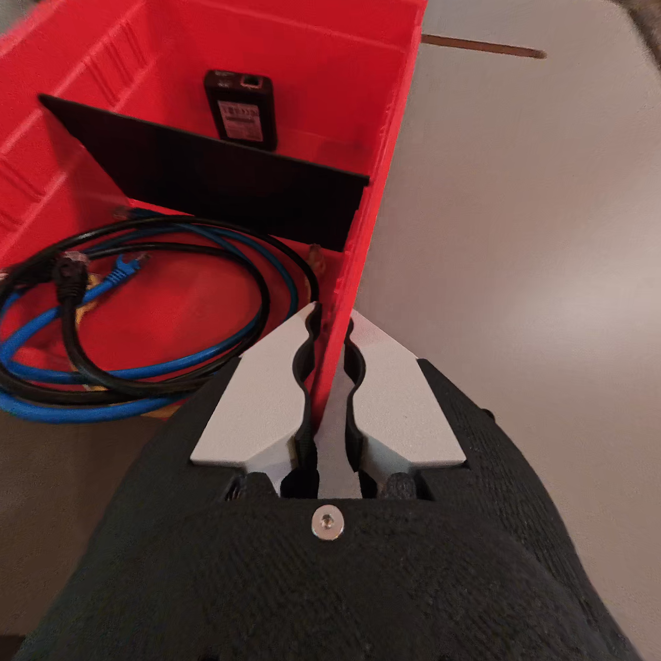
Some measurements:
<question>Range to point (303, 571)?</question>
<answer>4.4 cm</answer>
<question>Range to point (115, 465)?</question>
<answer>17.4 cm</answer>
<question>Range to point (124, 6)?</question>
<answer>19.1 cm</answer>
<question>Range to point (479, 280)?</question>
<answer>23.7 cm</answer>
